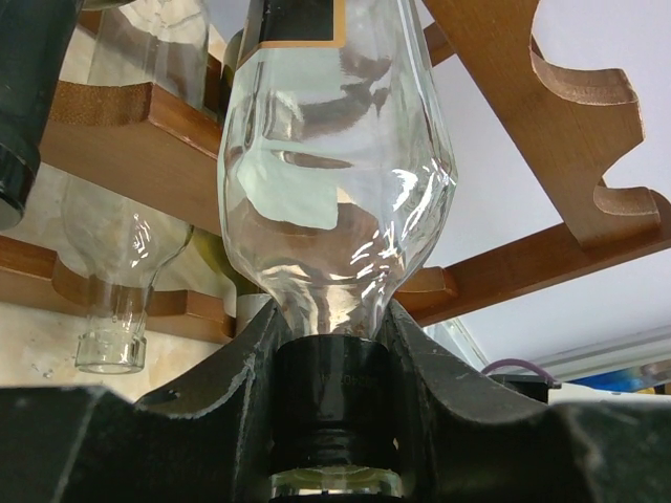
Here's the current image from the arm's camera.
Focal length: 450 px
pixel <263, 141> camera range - 4 inches
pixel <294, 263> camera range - 4 inches
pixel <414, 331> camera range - 4 inches
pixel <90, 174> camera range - 5 inches
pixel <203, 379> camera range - 3 inches
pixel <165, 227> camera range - 9 inches
